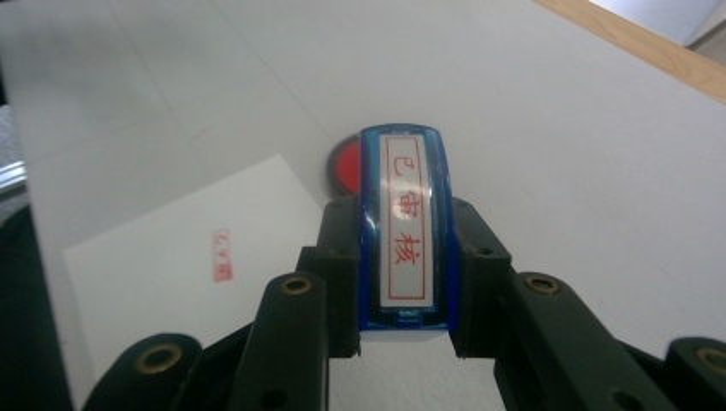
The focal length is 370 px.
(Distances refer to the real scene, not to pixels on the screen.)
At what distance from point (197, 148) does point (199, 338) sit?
144 millimetres

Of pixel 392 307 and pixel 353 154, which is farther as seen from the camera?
pixel 353 154

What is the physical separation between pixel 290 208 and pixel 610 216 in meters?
0.215

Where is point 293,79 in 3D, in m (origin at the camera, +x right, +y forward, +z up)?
(-0.060, 0.326, 0.110)

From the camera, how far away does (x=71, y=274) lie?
21.9 centimetres

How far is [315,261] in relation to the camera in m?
0.077

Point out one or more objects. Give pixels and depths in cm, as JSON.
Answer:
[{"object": "blue stamp", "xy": [404, 226], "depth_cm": 8.8}]

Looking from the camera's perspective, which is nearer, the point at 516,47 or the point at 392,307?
the point at 392,307

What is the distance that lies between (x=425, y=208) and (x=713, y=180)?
29.9cm

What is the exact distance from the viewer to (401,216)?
0.089 m

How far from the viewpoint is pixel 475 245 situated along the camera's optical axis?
0.079 m

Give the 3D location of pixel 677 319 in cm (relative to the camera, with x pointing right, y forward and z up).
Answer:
(17.8, 20.9, -6.5)

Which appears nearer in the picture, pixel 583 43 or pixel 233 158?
pixel 233 158

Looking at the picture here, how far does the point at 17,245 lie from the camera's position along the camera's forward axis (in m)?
0.303

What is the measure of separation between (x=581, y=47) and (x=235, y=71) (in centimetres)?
33.3

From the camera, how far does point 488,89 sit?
32.3 cm

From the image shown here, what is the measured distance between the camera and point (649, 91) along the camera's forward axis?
1.066ft

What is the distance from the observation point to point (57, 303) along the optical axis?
0.210m
